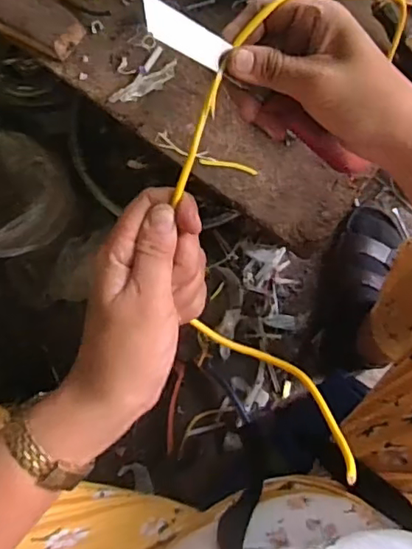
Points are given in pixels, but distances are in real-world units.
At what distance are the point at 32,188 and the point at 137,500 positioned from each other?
38.0cm

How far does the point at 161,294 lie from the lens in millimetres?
295

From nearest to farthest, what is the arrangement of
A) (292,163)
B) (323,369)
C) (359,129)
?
(359,129), (292,163), (323,369)

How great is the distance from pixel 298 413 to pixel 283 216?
10.10 inches

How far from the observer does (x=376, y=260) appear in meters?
0.751

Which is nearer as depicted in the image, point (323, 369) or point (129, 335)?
point (129, 335)

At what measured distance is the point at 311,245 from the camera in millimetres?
504

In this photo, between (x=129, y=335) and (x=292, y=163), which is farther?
(x=292, y=163)

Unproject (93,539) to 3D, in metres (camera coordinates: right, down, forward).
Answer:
(-0.085, 0.202, 0.472)

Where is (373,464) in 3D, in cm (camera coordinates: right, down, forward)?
(14.9, 16.2, 49.4)

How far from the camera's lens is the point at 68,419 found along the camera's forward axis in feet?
0.997

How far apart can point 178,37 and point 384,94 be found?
0.371 feet

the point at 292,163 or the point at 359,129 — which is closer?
the point at 359,129

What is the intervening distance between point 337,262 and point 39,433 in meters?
0.573

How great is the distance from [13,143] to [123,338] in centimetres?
47.5

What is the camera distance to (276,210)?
19.65 inches

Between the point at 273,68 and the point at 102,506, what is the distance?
0.390 m

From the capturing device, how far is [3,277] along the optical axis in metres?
0.831

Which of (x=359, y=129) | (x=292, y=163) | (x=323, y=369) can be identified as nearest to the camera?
(x=359, y=129)

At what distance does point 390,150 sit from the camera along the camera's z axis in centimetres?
29.3

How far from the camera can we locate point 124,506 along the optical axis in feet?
1.685

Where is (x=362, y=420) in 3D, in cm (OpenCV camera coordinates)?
(14.8, 13.1, 52.0)

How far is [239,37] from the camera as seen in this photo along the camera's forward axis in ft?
0.949
